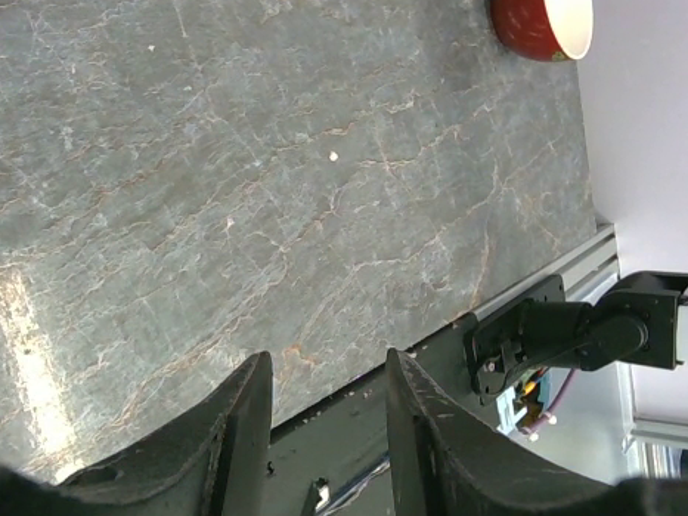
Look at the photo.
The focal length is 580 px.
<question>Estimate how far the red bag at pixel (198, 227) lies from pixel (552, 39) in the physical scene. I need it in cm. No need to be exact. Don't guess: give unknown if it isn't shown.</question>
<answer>unknown</answer>
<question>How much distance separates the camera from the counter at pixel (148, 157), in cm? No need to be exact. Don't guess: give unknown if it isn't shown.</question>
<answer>29 centimeters.</answer>
